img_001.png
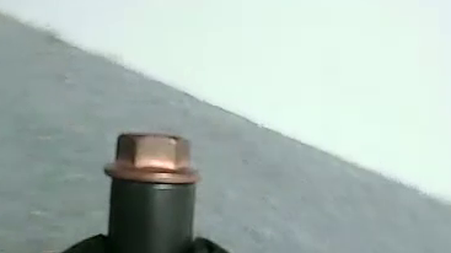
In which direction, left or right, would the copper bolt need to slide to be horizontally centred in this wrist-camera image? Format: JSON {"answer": "right"}
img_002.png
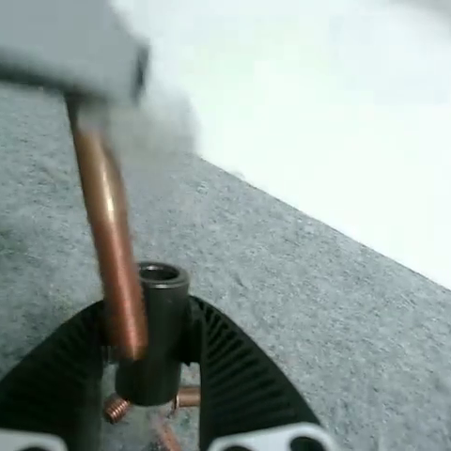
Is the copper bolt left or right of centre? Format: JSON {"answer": "left"}
